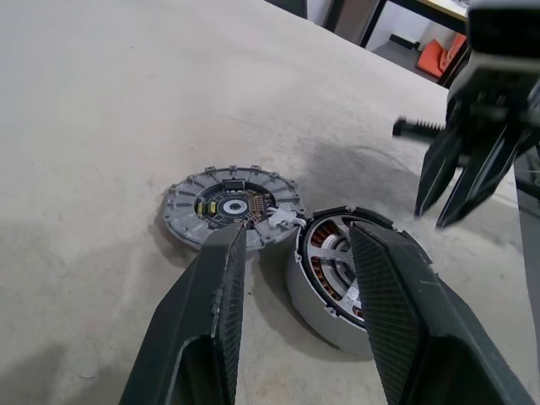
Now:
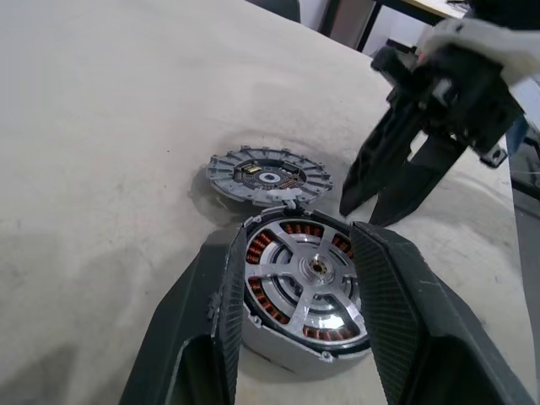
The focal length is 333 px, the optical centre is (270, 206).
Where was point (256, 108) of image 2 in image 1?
[271, 107]
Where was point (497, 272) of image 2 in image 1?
[502, 270]
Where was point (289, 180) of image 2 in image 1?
moved
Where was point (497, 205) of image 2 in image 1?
[502, 205]
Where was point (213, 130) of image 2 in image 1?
[233, 129]
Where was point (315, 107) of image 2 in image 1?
[328, 106]
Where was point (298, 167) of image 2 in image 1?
moved
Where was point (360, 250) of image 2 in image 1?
on the gripper
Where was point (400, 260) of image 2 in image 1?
on the gripper
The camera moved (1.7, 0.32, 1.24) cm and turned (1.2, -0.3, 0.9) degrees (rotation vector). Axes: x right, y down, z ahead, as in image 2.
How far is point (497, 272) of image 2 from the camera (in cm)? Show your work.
Same point in image 1: (502, 270)
Lens distortion: small
Without the rotation = (502, 270) rotated by (-1.2, 0.3, -0.9) degrees = (507, 274)
Parallax in x = 507 - 497 = 10 px
Pixels from centre = 507 - 270 = 237 px
Depth = (focal length * move right - pixels from centre * move ahead) / parallax = (333 * 1.7 - 237 * 1.24) / 10 = (566.1 - 293.88) / 10 = 272.22 / 10 = 27.2 cm
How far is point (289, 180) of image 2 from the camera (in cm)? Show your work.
Same point in image 1: it moved, so can't triangulate
Depth by eye ≈ 24.3 cm
